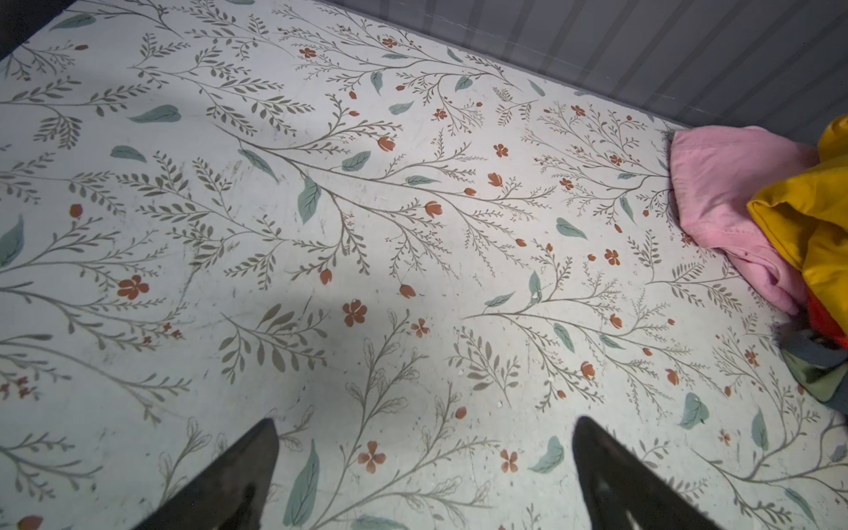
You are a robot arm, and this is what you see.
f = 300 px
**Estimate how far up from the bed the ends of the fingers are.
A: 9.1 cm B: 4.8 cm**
A: 9.1 cm

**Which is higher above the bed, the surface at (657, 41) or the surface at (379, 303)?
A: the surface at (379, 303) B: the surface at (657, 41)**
B: the surface at (657, 41)

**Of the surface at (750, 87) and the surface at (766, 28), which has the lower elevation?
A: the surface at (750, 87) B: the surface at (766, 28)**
A: the surface at (750, 87)

